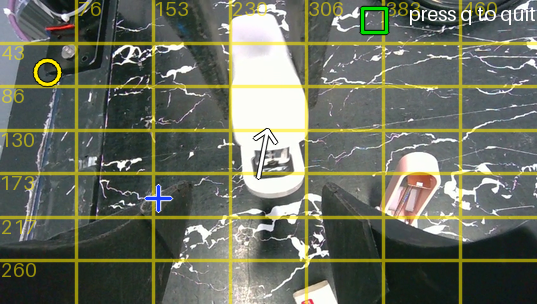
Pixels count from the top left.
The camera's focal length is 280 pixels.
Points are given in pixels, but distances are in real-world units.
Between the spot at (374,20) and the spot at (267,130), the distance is 24.1 cm.
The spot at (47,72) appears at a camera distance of 32.3 cm.
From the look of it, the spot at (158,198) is 11.5 cm from the camera.
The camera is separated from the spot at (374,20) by 27.2 cm.
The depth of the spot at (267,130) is 9.6 cm.
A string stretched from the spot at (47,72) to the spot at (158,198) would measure 32.3 cm.
